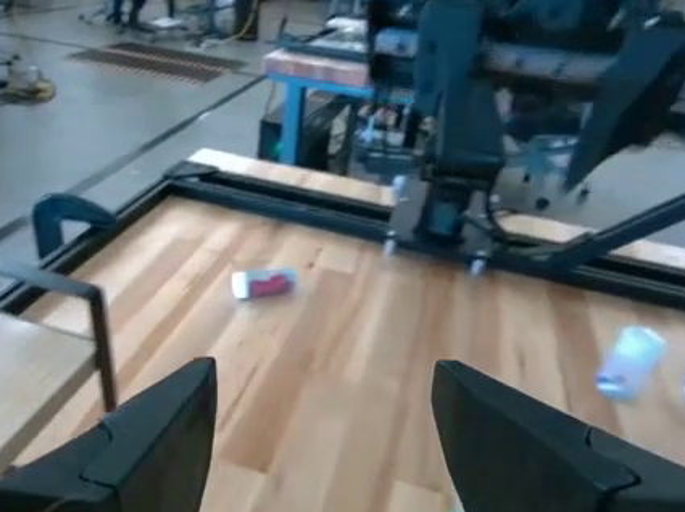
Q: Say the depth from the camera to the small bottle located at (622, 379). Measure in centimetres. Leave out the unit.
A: 45.7
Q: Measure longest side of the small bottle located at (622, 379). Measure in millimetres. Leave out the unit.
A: 68
